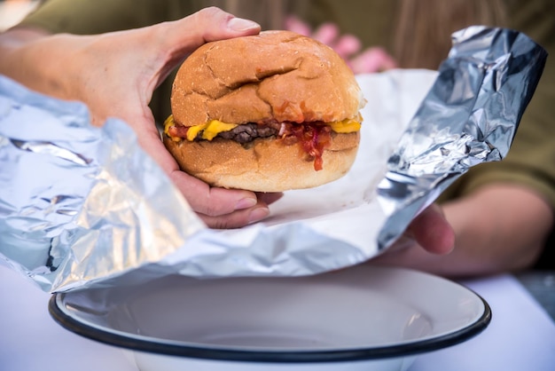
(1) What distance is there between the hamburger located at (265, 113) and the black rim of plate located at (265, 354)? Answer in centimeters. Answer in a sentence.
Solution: The distance of the hamburger located at (265, 113) from the black rim of plate located at (265, 354) is about 15.9 cm.
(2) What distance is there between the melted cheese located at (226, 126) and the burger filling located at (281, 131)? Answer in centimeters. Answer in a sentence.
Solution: The distance of the melted cheese located at (226, 126) from the burger filling located at (281, 131) is about 3.3 cm.
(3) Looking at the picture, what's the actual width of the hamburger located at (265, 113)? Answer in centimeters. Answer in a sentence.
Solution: From the image, the width of the hamburger located at (265, 113) is estimated at 11.1 cm.
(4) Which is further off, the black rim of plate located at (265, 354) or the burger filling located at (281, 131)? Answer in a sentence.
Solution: Out of the black rim of plate located at (265, 354) and the burger filling located at (281, 131), the one further from the camera is the burger filling.
